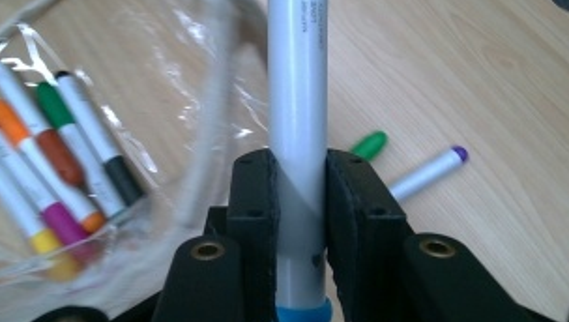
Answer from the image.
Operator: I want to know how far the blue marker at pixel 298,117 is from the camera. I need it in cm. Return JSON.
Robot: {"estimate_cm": 9.8}
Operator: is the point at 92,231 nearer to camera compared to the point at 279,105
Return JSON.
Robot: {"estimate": false}
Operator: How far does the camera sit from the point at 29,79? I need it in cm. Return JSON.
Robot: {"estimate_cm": 32.1}
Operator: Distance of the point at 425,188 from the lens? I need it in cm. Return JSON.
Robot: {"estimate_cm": 30.7}
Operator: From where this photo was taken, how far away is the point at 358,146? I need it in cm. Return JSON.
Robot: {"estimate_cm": 29.5}
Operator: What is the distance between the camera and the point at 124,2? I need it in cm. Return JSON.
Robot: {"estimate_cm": 34.2}
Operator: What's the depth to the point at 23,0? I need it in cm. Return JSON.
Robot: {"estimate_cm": 34.0}
